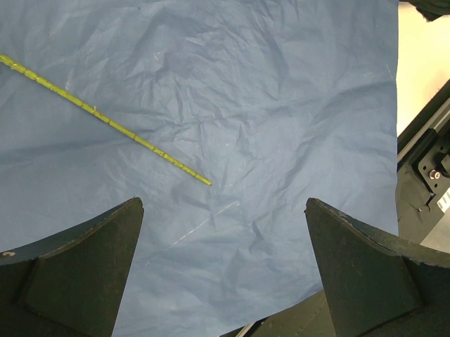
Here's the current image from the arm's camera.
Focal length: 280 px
- the blue paper sheet at <268, 94> lateral displacement relative to the gripper (millimetres): right 49
- remaining end effector advance to the blue paper sheet at <268, 94> (millimetres): 189
